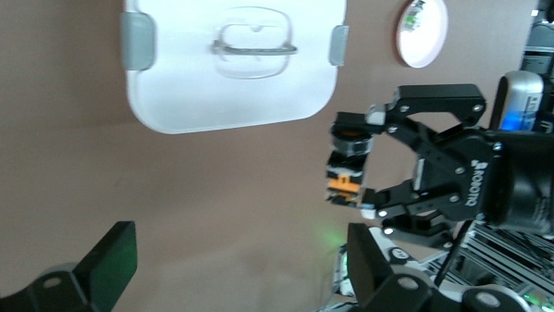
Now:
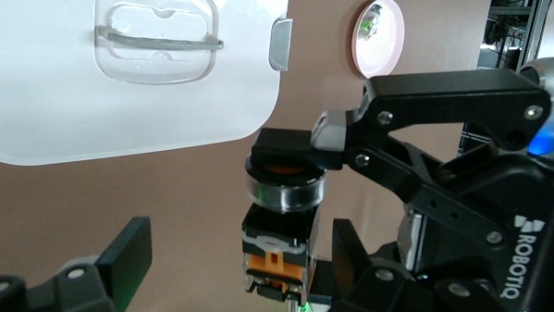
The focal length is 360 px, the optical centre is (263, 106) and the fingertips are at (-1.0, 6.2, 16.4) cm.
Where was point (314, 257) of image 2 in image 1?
[365, 183]
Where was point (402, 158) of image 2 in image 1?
[414, 129]
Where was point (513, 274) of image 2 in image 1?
[472, 192]
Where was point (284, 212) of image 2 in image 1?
[350, 155]
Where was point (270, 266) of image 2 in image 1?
[341, 184]
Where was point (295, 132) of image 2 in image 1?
[356, 115]
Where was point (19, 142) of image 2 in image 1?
[170, 118]
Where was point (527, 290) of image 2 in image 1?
[479, 200]
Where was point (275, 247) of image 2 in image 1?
[345, 173]
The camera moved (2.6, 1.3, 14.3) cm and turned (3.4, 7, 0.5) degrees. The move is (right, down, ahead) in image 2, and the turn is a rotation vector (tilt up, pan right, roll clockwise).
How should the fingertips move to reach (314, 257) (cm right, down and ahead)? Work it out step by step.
In image 1: (365, 183)
Lens distortion: small
With the camera's turn undone = (365, 183) rotated by (-3.4, -7, -0.5) degrees = (321, 203)
Disparity in y = 203 − 257 = -54 px
Pixels from centre = 203 − 106 = 97 px
Depth = (focal length × move down − pixels from centre × move ahead) ÷ disparity = (360 × 1.3 − 97 × 14.3) ÷ (-54) = (468 − 1387.1) ÷ (-54) = -919.1 ÷ (-54) = 17.0 cm
Right of the camera = (x − centre x) × depth ÷ focal length = (314 − 263) × 17.0 ÷ 360 = 2.4 cm
Down from the camera = (y − centre y) × depth ÷ focal length = (257 − 106) × 17.0 ÷ 360 = 7.1 cm
From the fingertips = (right, down, depth) − fingertips = (2.4, 7.1, 17.0) − (-1.0, 6.2, 16.4) = (3.4, 0.9, 0.6) cm
Is that point where the fingertips would close? maybe
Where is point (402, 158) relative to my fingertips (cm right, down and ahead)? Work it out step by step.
In image 1: (414, 129)
Lens distortion: small
With the camera's turn undone = (414, 129) rotated by (-3.4, -7, -0.5) degrees = (365, 148)
Disparity in x = 365 − 402 = -37 px
Pixels from centre = 365 − 263 = 102 px
Depth = (focal length × move right − pixels from centre × move ahead) ÷ disparity = (360 × 2.6 − 102 × 14.3) ÷ (-37) = (936 − 1458.6) ÷ (-37) = -522.6 ÷ (-37) = 14.1 cm
Right of the camera = (x − centre x) × depth ÷ focal length = (402 − 263) × 14.1 ÷ 360 = 5.4 cm
Down from the camera = (y − centre y) × depth ÷ focal length = (158 − 106) × 14.1 ÷ 360 = 2.0 cm
From the fingertips = (right, down, depth) − fingertips = (5.4, 2.0, 14.1) − (-1.0, 6.2, 16.4) = (6.4, -4.2, -2.3) cm
Is that point where the fingertips would close? no
